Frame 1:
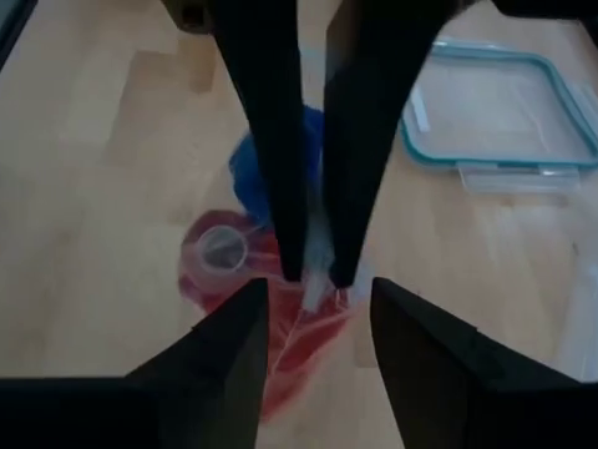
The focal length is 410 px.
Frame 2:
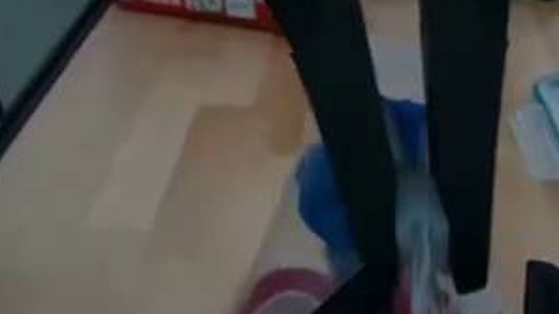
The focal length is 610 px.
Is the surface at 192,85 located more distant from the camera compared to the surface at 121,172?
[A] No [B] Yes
B
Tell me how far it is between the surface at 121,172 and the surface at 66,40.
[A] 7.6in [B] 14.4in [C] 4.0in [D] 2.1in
A
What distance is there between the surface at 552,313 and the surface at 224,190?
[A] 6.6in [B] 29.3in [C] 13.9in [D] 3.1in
C
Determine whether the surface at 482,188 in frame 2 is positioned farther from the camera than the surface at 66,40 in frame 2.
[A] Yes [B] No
B
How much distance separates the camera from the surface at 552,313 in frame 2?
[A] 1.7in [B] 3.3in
B
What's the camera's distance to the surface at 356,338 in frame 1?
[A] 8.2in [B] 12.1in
B
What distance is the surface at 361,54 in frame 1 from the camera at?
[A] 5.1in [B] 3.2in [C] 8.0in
B
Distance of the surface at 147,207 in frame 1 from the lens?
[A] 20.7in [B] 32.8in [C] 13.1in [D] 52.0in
C
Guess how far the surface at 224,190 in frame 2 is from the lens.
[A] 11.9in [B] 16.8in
B
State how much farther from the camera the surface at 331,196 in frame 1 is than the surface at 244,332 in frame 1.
0.8in
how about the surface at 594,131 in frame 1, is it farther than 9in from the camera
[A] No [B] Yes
B
